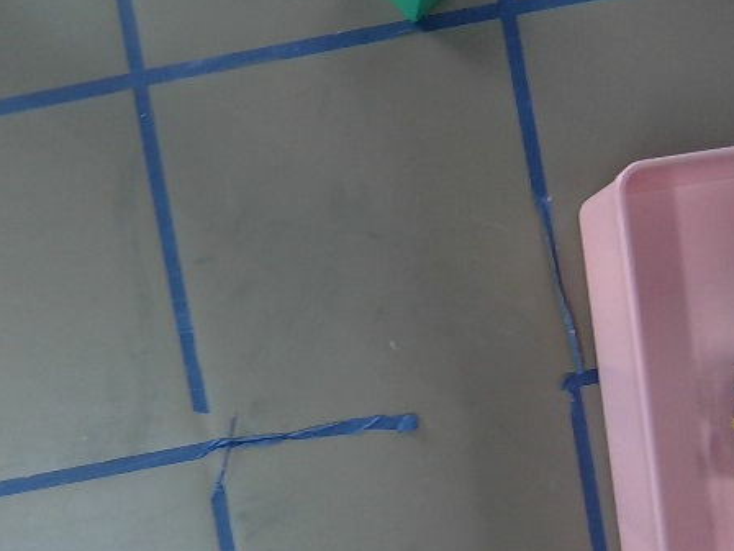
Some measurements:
Say the depth of the spot at pixel <607, 371>. Use cm.
46.0
What's the as-the-crow-flies distance from the spot at pixel <498, 77> to the spot at pixel <600, 20> in cm?
7.3
What depth would a depth sensor at the camera report for the spot at pixel <631, 276> in cm?
38.6
Estimate how far from the lens the spot at pixel <498, 77> is. Use cm.
48.3
I'm wondering how far the spot at pixel <631, 276> is from the spot at pixel <607, 371>. Use cm.
9.4
How far does the spot at pixel <416, 382> lie from the point of view of this shot in cm?
48.4
How far away does the spot at pixel <13, 281> sit from the point where this was shot in cm?
48.1
Report the depth value at the spot at pixel <172, 107>. Use cm.
48.1
